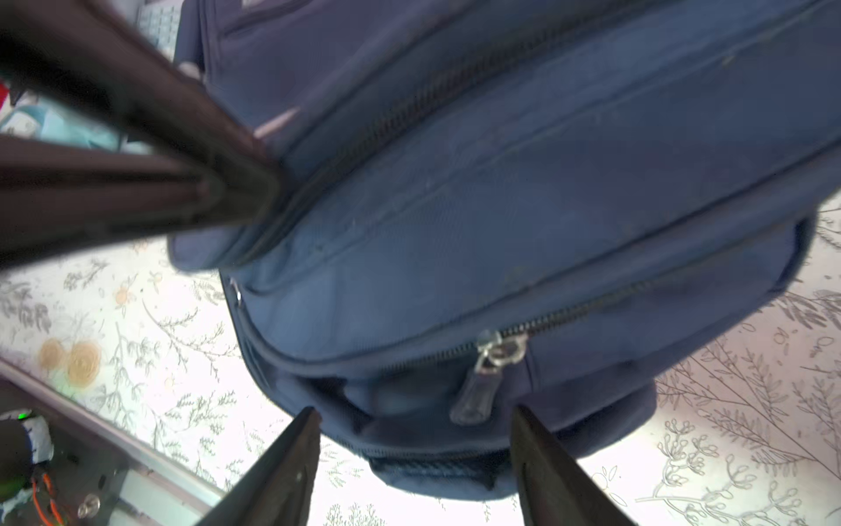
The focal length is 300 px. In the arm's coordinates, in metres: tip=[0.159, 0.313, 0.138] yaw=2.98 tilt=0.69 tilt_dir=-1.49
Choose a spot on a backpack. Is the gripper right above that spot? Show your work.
Backpack: pixel (562, 174)
Spot straight below the gripper: (446, 365)
Error right in the picture ≈ 0.042 m
Error up in the picture ≈ 0.062 m
Picture right, in the arm's axes = (cos(yaw), sin(yaw)) = (cos(2.98), sin(2.98)) = (-0.987, 0.161)
Picture up, in the arm's axes = (-sin(yaw), cos(yaw)) = (-0.161, -0.987)
Move = error right × picture right + error up × picture up = 0.042 × (-0.987, 0.161) + 0.062 × (-0.161, -0.987) = (-0.051, -0.054) m
New position = tip + move = (0.159, 0.313) + (-0.051, -0.054) = (0.108, 0.259) m
Distance to move = √((-0.051)² + (-0.054)²) = 0.074 m
Lined up (within 0.02 m)? 0.074 ≥ 0.02, so no
